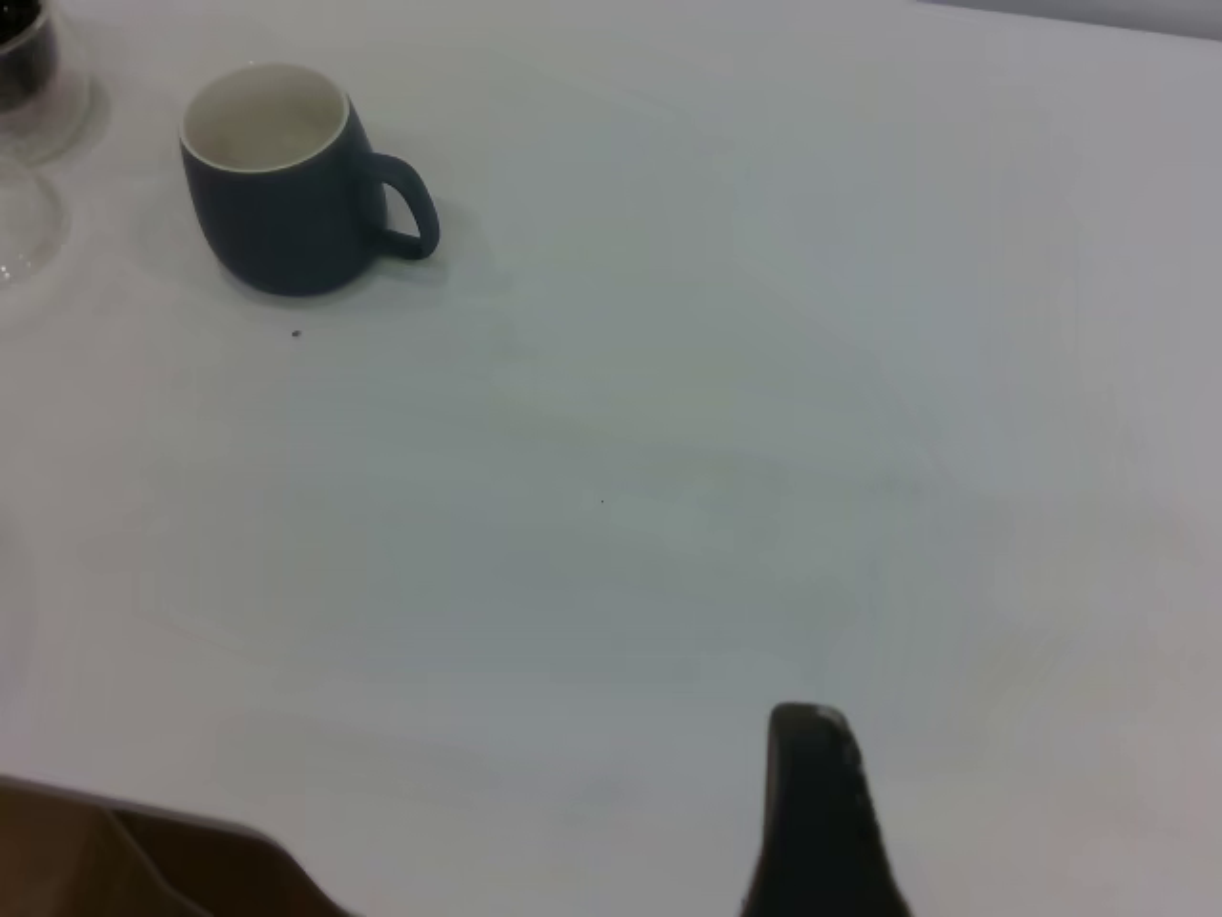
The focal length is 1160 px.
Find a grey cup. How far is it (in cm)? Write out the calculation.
Location: (289, 182)
Opposite edges: (195, 212), (373, 149)
Size in the image = √((373 - 195)² + (212 - 149)²) = 189 px
True size ≈ 9.2 cm
Depth = focal length × true size / size in the image = 1160 × 9.2 / 189 = 56.5 cm
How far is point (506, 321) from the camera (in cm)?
60.0
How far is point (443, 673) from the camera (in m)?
0.497
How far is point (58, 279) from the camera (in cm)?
61.8
